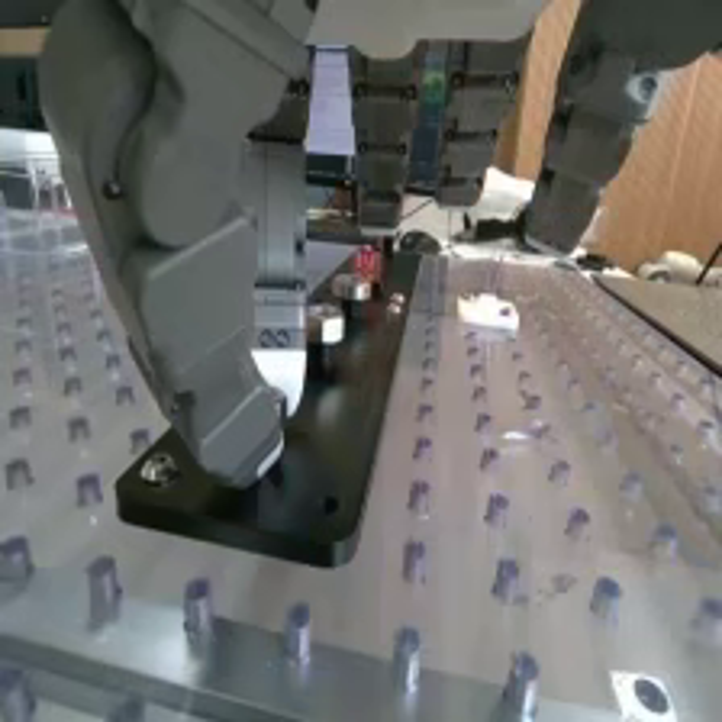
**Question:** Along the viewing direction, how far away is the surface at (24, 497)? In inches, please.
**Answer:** about 5 inches

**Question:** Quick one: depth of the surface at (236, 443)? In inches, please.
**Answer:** about 4 inches

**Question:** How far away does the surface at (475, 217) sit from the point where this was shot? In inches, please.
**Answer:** about 47 inches

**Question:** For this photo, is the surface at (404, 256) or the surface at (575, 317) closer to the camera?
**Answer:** the surface at (575, 317)

